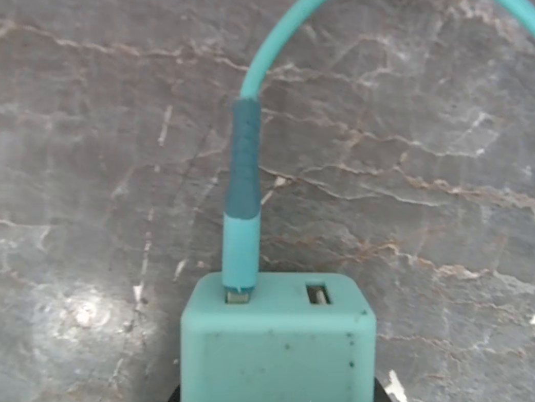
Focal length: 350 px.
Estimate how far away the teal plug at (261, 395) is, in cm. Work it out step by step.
True size ≈ 3.9 cm
Opposite edges: (180, 395), (373, 395)
Size in the image = 373 − 180 = 193 px
Depth = focal length × true size / size in the image = 350 × 3.9 / 193 = 7.1 cm
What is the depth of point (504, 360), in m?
0.11
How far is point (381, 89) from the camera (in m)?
0.09
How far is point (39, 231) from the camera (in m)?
0.09
